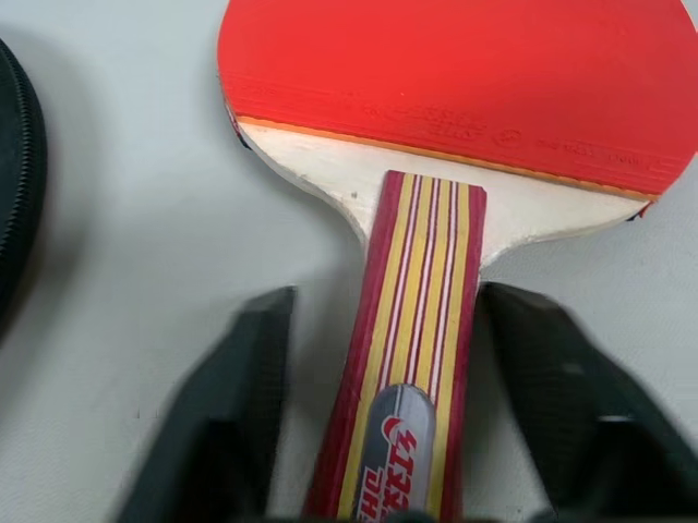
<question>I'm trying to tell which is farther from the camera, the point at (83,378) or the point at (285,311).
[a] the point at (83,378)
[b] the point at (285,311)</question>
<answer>[a]</answer>
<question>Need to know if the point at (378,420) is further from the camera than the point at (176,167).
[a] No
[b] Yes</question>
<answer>[a]</answer>
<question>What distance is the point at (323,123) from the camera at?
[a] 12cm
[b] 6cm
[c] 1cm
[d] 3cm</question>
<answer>[a]</answer>
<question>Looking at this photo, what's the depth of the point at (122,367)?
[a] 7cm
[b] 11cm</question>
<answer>[b]</answer>
